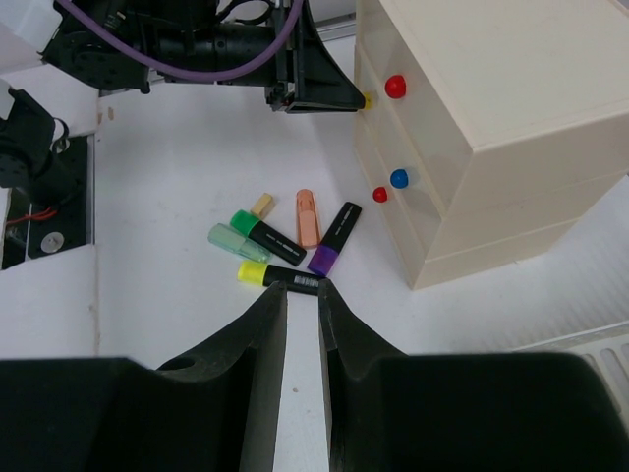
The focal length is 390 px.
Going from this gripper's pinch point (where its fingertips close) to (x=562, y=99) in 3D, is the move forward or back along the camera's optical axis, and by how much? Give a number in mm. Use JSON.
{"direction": "forward", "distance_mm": 101}

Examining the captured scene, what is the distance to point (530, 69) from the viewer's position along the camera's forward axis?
0.871ft

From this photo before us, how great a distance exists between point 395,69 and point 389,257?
0.719 ft

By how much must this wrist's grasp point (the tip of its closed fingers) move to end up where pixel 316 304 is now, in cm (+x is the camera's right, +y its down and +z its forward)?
(0.6, 5.6, 29.6)

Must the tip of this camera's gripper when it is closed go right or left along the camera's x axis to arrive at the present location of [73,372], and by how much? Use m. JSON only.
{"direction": "left", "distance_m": 0.016}

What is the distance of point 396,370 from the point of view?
3.3cm

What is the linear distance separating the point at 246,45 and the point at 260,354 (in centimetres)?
34.7

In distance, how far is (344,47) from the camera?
66.0 centimetres

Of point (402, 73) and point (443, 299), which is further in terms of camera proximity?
point (443, 299)

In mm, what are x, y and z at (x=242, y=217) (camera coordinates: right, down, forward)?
(-93, -26, 487)

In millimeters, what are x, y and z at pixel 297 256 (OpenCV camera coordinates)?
(-23, 21, 462)

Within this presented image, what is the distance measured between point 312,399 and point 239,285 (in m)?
0.15

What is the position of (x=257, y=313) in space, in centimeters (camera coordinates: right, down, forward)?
(-1.6, 2.1, 10.7)

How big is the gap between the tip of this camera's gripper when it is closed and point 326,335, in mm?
58

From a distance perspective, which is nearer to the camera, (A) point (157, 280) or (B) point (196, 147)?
(A) point (157, 280)

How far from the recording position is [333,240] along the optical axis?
466 millimetres

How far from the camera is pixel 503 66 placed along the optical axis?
26.9 centimetres

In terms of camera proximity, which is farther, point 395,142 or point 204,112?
point 204,112

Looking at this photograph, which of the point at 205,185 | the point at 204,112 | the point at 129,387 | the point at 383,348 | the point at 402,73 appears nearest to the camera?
the point at 129,387

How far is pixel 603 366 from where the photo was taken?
39.0 centimetres

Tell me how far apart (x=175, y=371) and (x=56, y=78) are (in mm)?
788

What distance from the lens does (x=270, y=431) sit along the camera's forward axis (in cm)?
9.5

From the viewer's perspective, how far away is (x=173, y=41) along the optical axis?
337 mm

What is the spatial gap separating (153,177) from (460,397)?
1.895ft

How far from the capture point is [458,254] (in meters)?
0.38

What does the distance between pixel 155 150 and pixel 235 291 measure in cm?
26.4

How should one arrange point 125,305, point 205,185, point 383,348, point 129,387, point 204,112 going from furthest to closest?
point 204,112 → point 205,185 → point 125,305 → point 383,348 → point 129,387
